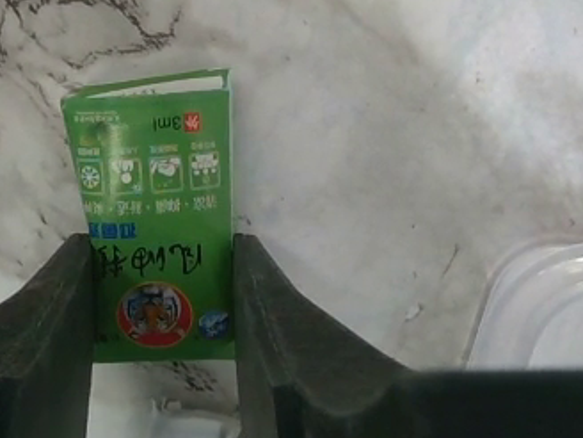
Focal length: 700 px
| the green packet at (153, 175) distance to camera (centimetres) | 13 |
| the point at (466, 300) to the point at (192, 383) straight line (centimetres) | 7 |
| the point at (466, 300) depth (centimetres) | 16 |
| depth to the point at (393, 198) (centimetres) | 16 |
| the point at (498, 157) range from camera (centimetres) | 16 |
